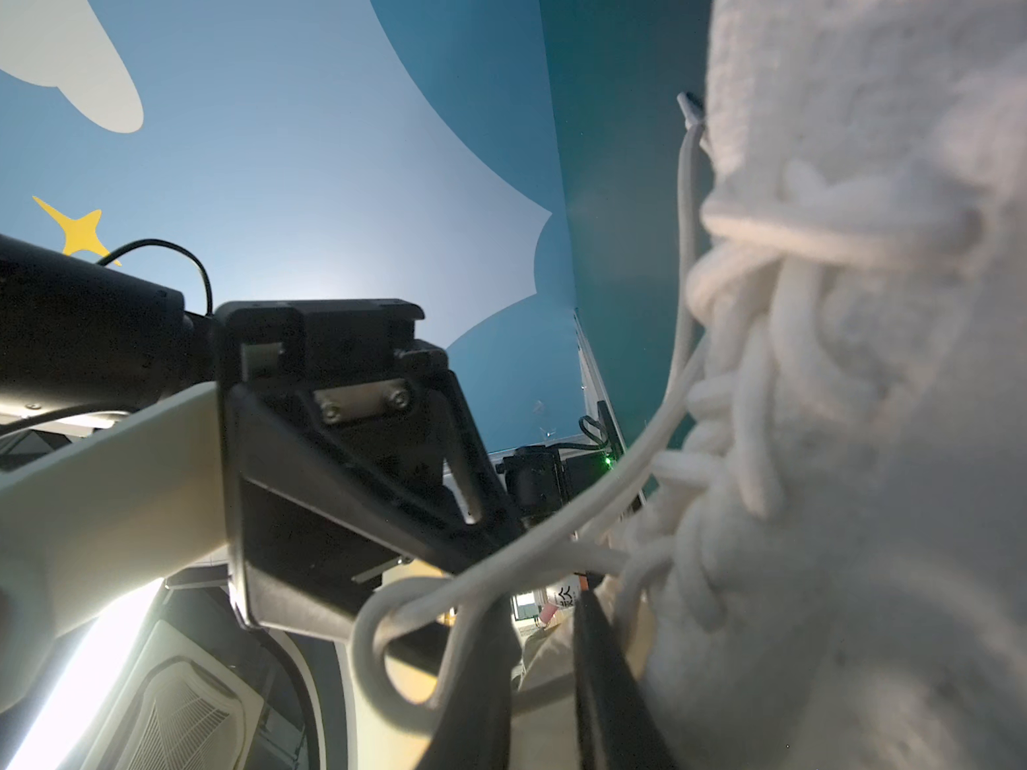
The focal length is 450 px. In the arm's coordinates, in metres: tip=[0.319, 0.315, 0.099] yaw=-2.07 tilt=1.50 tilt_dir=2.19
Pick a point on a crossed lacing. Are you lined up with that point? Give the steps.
Crossed lacing: pixel (902, 218)
Where the gripper would land if lowered vertically: (533, 616)
Error right in the picture ≈ -0.058 m (as if seen from straight overhead; perspective puts the point's pixel right of the landing spot)
Error up in the picture ≈ 0.049 m
Picture right, in the arm's axes = (cos(yaw), sin(yaw)) = (cos(-2.07), sin(-2.07)) = (-0.479, -0.878)
Picture up, in the arm's axes = (-sin(yaw), cos(yaw)) = (0.878, -0.479)
Move = error right × picture right + error up × picture up = -0.058 × (-0.479, -0.878) + 0.049 × (0.878, -0.479) = (0.071, 0.027) m
New position = tip + move = (0.319, 0.315) + (0.071, 0.027) = (0.390, 0.342) m
Distance to move = √(0.071² + 0.027²) = 0.076 m
Lined up (within 0.02 m)? 0.076 ≥ 0.02, so no
